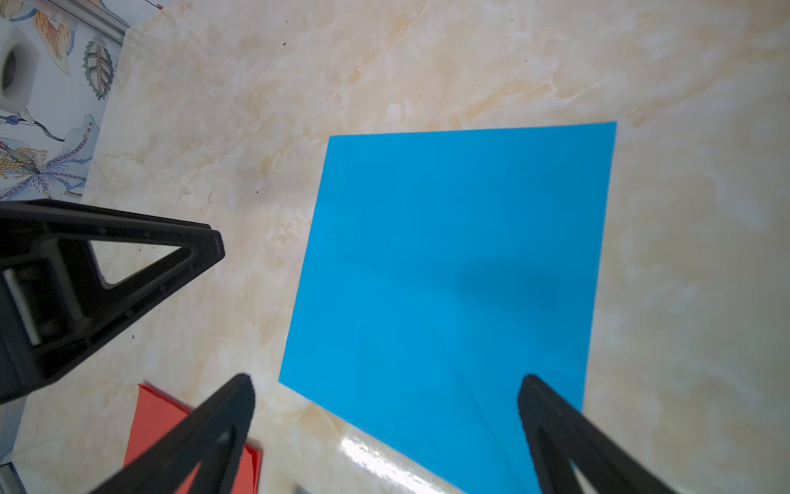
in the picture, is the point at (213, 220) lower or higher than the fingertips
Higher.
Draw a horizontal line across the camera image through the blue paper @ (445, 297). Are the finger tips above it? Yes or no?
No.
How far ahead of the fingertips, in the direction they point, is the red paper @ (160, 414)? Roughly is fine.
About 11 centimeters.
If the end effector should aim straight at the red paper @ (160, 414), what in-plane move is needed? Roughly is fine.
Left: 22 centimeters, down: 18 centimeters.
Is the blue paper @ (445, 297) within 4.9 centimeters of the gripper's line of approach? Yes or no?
Yes.
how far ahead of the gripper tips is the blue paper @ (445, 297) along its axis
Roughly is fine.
About 7 centimeters.
